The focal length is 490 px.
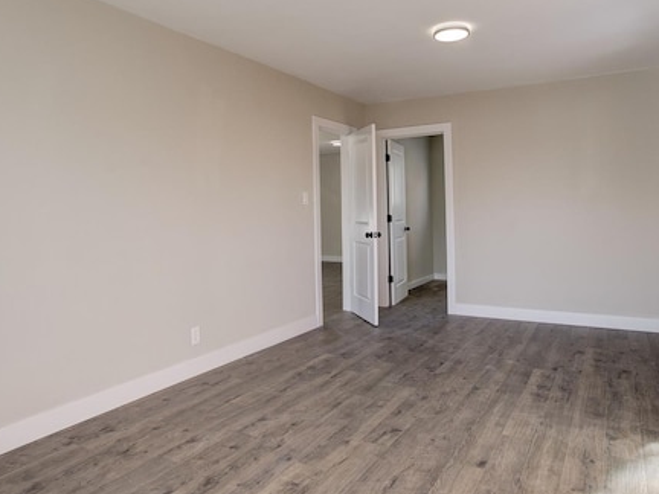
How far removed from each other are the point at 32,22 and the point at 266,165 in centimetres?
210

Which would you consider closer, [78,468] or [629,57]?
[78,468]

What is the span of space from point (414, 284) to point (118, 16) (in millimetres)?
5386

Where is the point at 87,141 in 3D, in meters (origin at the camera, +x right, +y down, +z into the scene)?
(-1.42, -0.63, 2.80)

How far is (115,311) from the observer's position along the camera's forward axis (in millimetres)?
3006

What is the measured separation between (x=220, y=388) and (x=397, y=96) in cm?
376

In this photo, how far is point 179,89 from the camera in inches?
133

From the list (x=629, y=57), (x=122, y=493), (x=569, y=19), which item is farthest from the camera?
(x=629, y=57)

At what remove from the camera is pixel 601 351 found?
410 centimetres

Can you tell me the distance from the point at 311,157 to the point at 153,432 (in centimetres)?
302

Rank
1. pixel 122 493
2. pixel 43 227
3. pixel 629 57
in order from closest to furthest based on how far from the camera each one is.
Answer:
pixel 122 493 < pixel 43 227 < pixel 629 57

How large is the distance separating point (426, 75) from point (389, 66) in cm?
51

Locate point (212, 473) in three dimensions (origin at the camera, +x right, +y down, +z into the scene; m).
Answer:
(-0.54, 1.03, 2.28)

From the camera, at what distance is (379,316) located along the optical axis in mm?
5446

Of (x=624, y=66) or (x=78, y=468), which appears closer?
(x=78, y=468)

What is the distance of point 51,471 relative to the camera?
230 centimetres

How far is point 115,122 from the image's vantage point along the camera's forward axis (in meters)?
2.94

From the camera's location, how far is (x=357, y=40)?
360 cm

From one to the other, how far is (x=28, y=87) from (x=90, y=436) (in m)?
1.90

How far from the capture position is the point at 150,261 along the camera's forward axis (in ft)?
10.6

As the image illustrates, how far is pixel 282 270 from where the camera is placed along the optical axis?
455 centimetres

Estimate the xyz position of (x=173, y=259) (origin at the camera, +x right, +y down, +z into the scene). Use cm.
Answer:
(-110, 9, 339)

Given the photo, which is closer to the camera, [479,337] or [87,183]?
[87,183]
